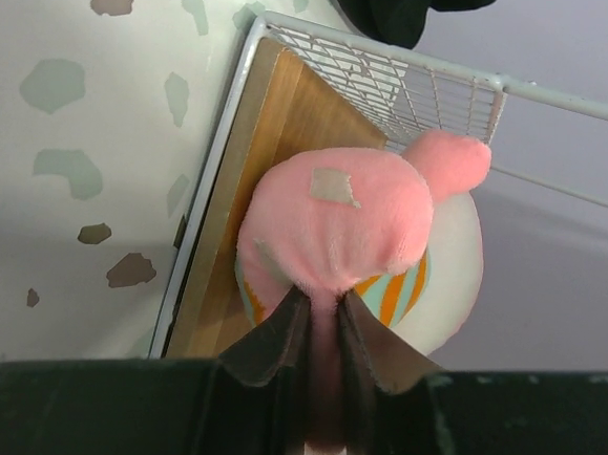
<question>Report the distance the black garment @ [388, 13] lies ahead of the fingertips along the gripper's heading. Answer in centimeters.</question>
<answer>11.1 centimeters</answer>
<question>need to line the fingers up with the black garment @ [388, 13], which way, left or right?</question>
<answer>Right</answer>
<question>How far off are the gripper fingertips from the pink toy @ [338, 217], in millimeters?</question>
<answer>35 millimeters</answer>
